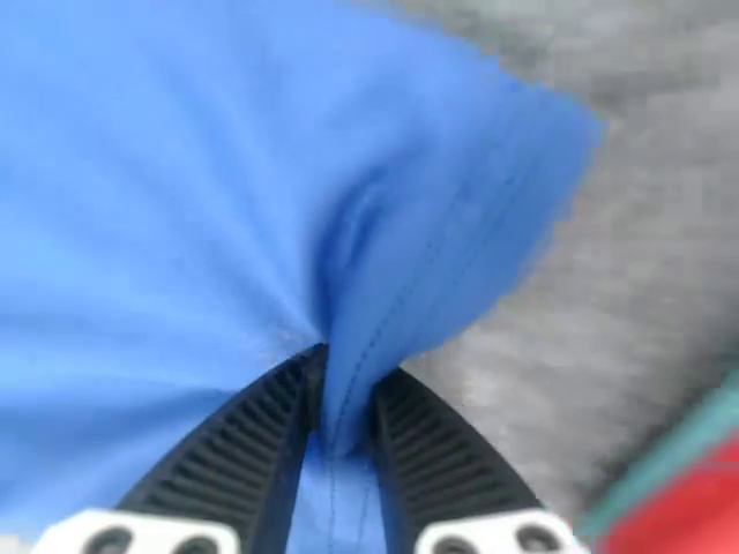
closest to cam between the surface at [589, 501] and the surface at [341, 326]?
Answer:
surface at [341, 326]
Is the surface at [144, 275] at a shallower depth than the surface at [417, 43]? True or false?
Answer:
false
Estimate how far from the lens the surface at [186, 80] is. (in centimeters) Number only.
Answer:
11.4
